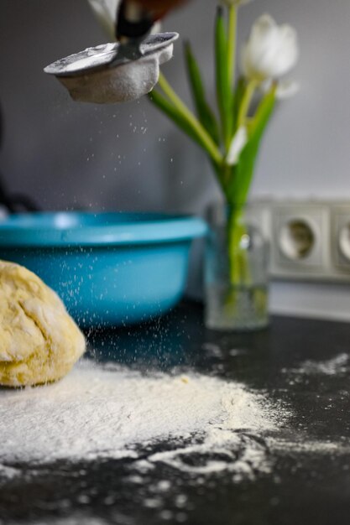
The green leaf seen at <223, 77> and pixel <332, 133>: distance?

Around 142 millimeters.

Tell me how far into the scene the green leaf seen at <223, 77> sits, measured from the camera.

Around 1127 millimeters.

Is the green flower stem seen at <191, 121> in excess of 2000 millimeters from the lens? Yes or no?

No.

the depth at the glass vase?

Around 1133 millimeters.

How far is the white tulip flower seen at <269, 50> from pixel <19, 284>?

Around 402 millimeters.

Does pixel <91, 418> appear deeper in the image than pixel <332, 133>? Yes or no?

No.

